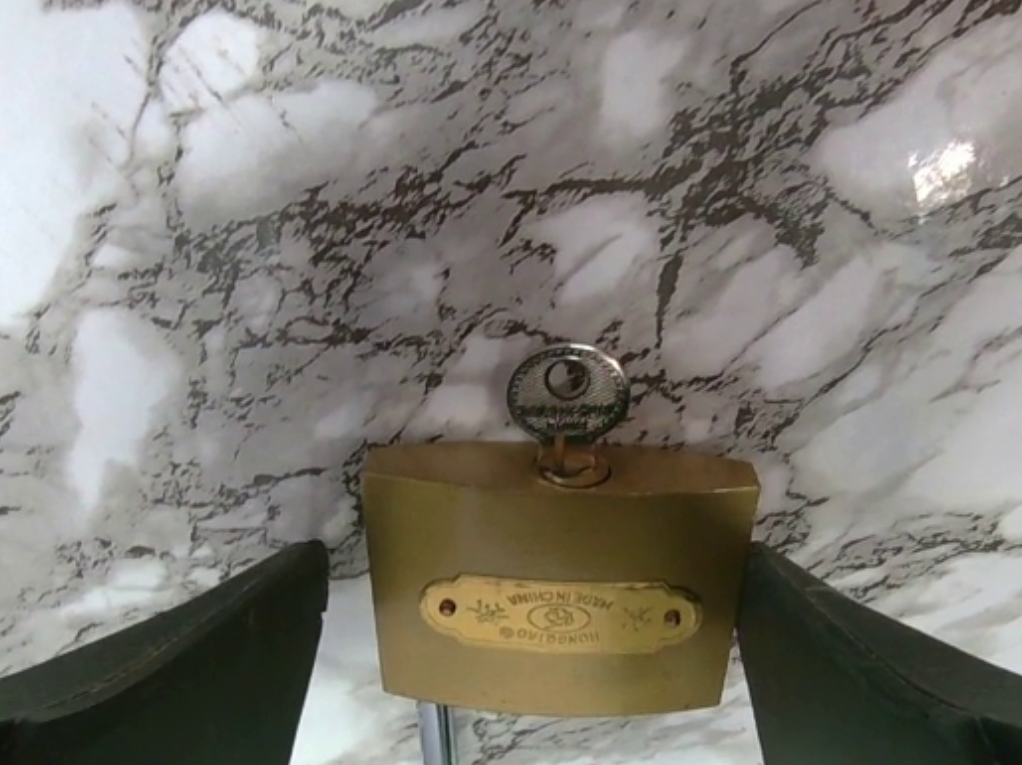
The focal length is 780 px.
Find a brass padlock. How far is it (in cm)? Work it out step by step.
Location: (557, 577)
Endpoints: (366, 530), (750, 530)
Span in the image = 750 - 366 = 384 px
Actual span ≈ 6.6 cm
Depth = focal length × actual span / span in the image = 780 × 6.6 / 384 = 13.4 cm
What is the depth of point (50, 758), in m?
0.070
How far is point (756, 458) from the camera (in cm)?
14.2
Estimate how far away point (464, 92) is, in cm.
11.3
